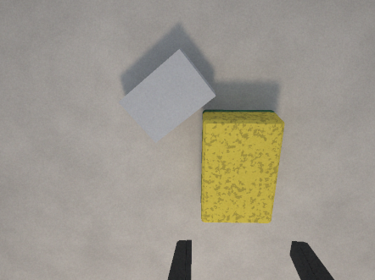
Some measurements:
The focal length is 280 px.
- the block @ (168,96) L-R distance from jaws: left by 4 centimeters
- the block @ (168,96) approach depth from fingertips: 11 centimeters
